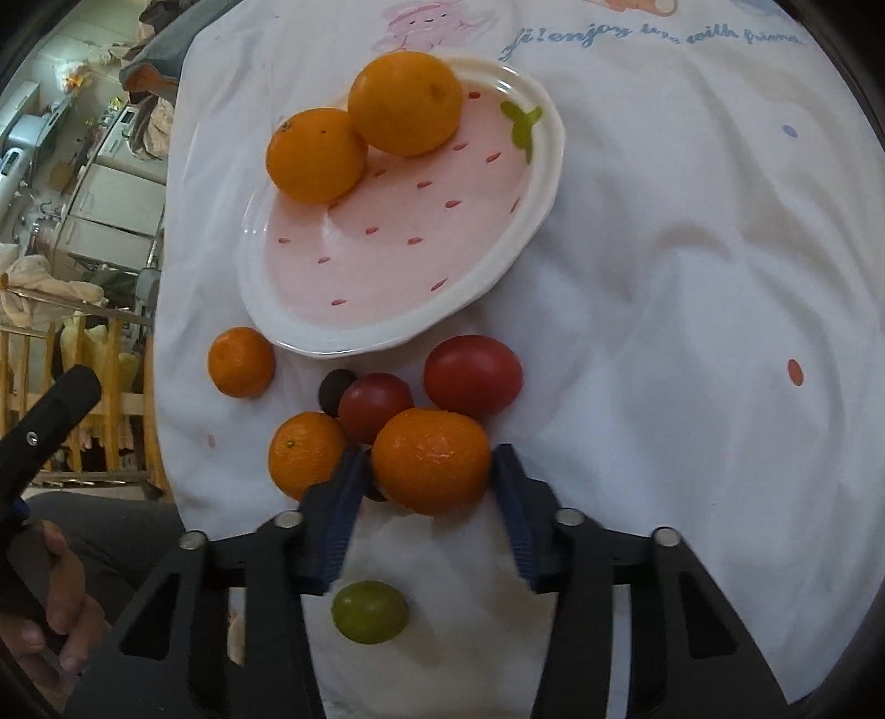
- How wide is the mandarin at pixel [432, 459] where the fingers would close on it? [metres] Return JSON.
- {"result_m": 0.040}
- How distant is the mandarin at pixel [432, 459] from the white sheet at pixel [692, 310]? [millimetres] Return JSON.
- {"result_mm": 108}
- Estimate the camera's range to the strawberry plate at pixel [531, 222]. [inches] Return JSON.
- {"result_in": 4.4}
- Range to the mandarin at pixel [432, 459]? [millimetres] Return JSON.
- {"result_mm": 105}
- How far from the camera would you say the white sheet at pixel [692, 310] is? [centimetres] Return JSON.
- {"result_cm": 9.6}
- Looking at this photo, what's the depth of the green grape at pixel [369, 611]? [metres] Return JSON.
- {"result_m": 0.113}
